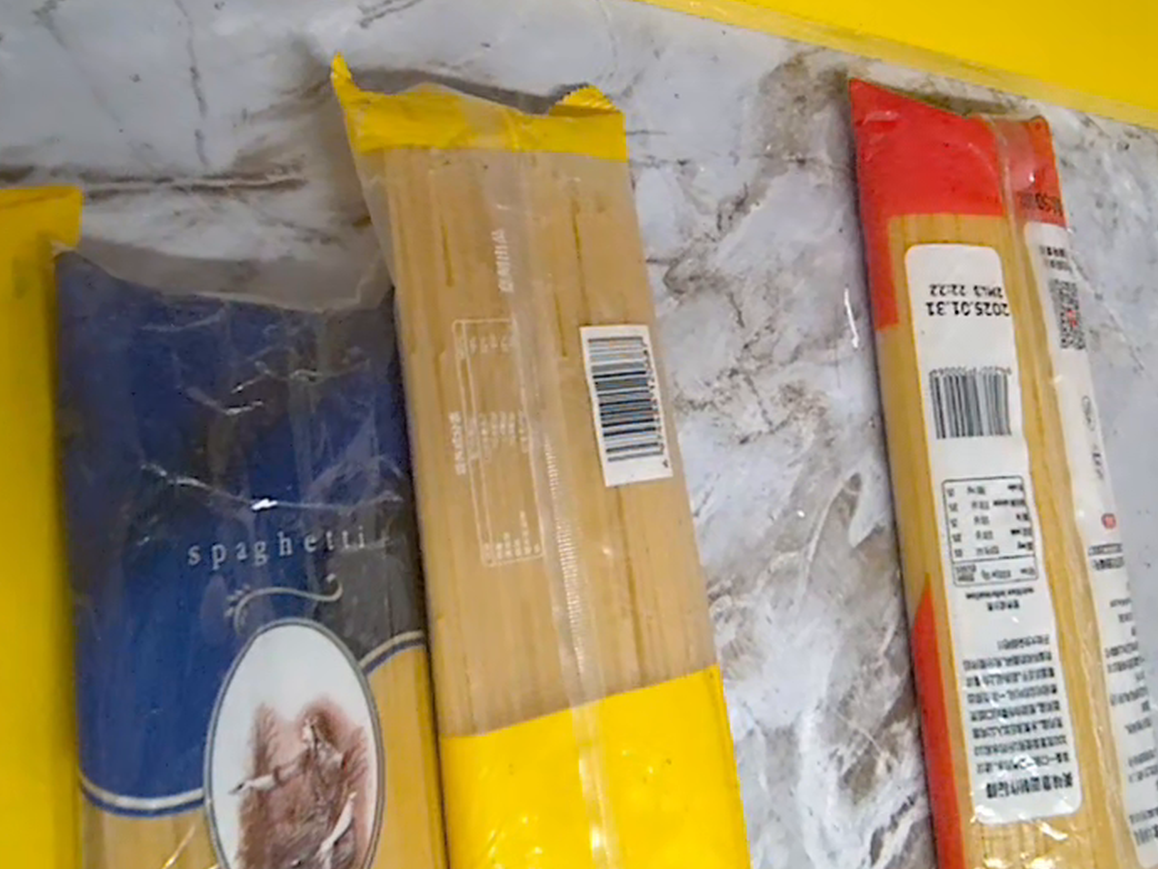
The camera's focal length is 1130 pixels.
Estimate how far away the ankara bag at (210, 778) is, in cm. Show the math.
Physical size ≈ 7.1 cm
Opposite edges: (84, 784), (433, 769)
Size in pixels = √((433 − 84)² + (784 − 769)²) = 349 px
Depth = focal length × physical size / size in pixels = 1130 × 7.1 / 349 = 23.0 cm
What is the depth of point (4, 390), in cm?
22.2
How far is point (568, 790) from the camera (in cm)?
25.8
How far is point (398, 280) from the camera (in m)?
0.266
